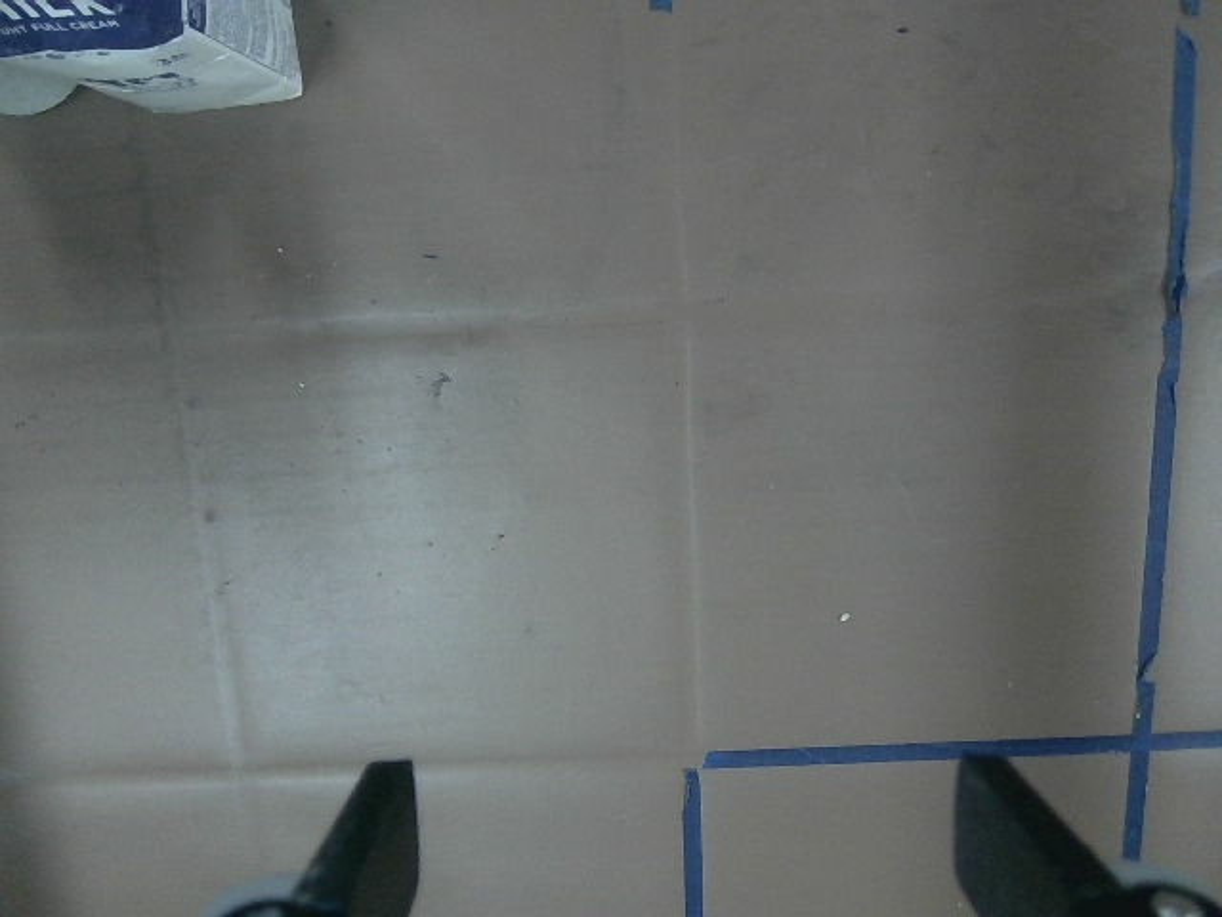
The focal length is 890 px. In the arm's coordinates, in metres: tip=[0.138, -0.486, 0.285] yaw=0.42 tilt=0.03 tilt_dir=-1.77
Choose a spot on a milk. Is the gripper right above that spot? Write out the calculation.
Milk: at (153, 48)
Where the gripper would land: (654, 500)
Offset right in the picture ≈ -0.175 m
Offset up in the picture ≈ 0.187 m
Picture right, in the arm's axes = (cos(yaw), sin(yaw)) = (cos(0.42), sin(0.42)) = (0.913, 0.408)
Picture up, in the arm's axes = (-sin(yaw), cos(yaw)) = (-0.408, 0.913)
Move = offset right · picture right + offset up · picture up = -0.175 · (0.913, 0.408) + 0.187 · (-0.408, 0.913) = (-0.236, 0.099) m
New position = tip + move = (0.138, -0.486) + (-0.236, 0.099) = (-0.098, -0.387) m
Length of the move = √((-0.236)² + 0.099²) = 0.256 m
Lined up (within 0.02 m)? 0.256 ≥ 0.02, so no
